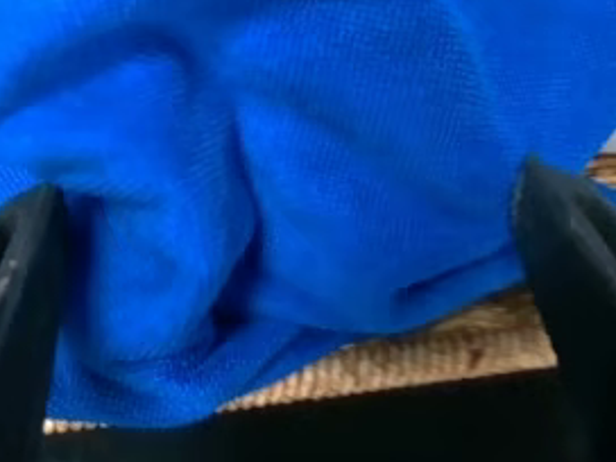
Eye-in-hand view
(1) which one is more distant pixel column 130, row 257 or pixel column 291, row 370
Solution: Pixel column 291, row 370
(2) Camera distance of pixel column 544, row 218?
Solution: 0.109 m
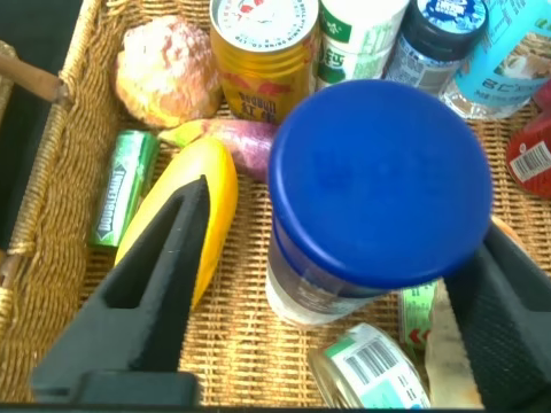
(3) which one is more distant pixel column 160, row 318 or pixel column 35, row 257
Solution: Pixel column 35, row 257
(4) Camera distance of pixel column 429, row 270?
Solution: 0.072 m
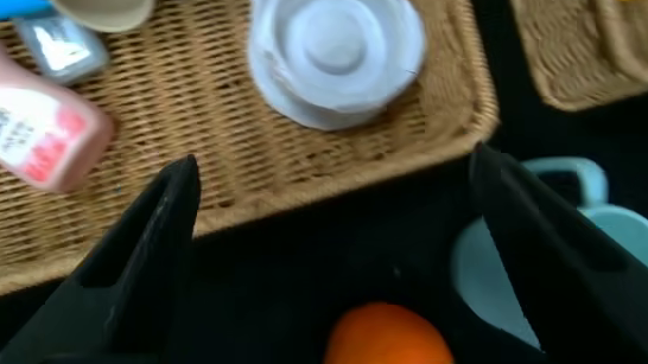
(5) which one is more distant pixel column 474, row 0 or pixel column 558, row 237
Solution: Pixel column 474, row 0
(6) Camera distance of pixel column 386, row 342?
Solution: 0.205 m
